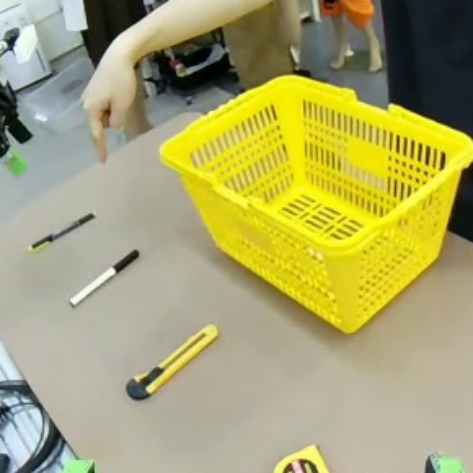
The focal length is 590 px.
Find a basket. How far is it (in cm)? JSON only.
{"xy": [327, 190], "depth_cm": 92.6}
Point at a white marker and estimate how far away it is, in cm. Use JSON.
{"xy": [131, 258], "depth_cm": 92.3}
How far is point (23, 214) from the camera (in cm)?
109.3
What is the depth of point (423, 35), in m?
0.756
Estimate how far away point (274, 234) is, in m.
0.675
